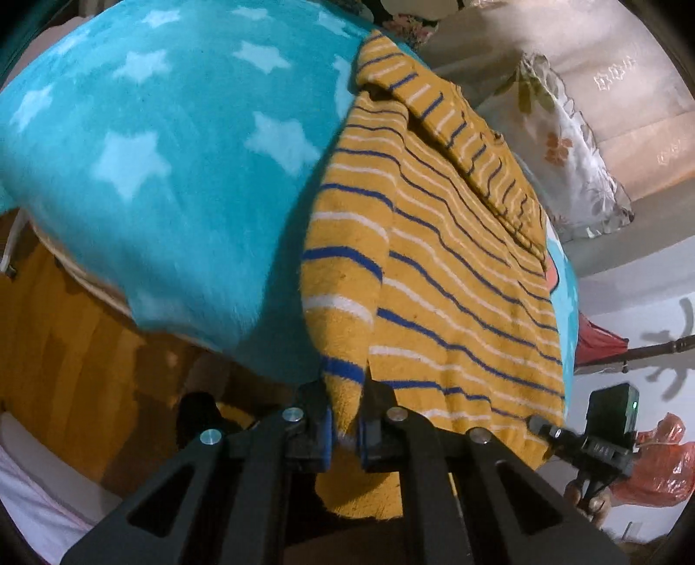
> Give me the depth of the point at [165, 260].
11.6 centimeters
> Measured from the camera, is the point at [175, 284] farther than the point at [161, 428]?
no
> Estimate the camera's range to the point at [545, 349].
25.5 centimeters
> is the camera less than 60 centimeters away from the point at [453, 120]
yes
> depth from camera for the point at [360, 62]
21.4 centimeters
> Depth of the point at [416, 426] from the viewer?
7.0 centimeters
